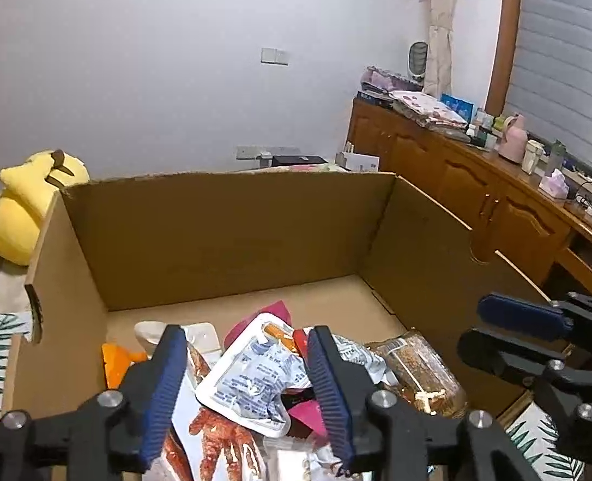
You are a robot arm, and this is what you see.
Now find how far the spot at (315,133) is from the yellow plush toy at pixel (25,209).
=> 1880 mm
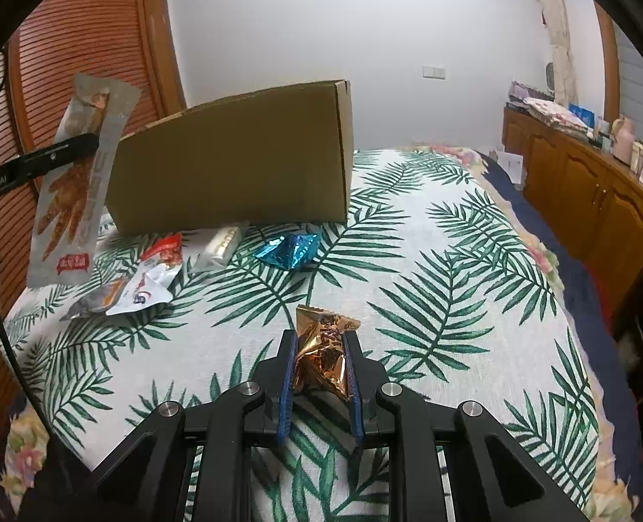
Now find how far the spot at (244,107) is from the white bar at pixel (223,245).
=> 116 mm
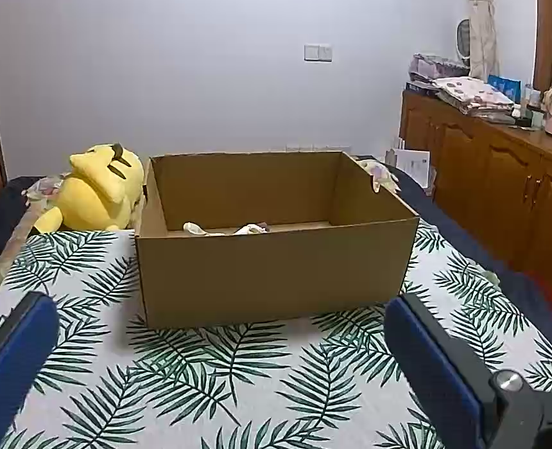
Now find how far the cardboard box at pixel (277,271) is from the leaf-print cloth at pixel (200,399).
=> 153 mm
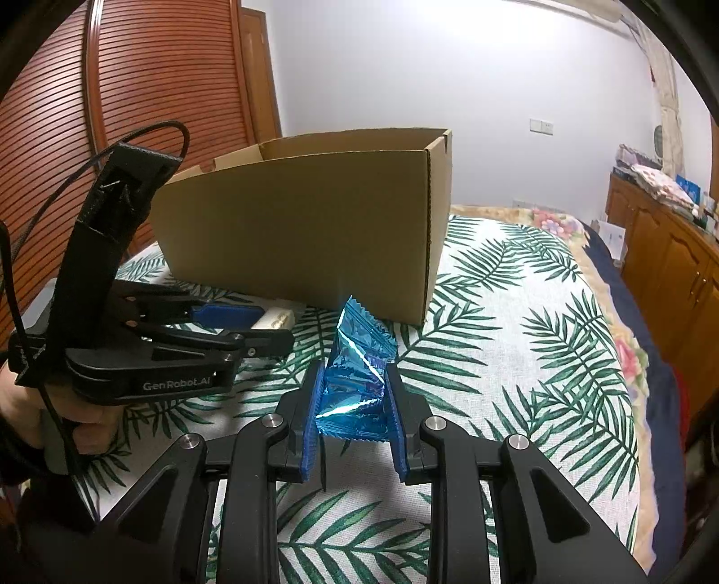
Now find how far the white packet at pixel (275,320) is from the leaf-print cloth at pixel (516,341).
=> 179 mm
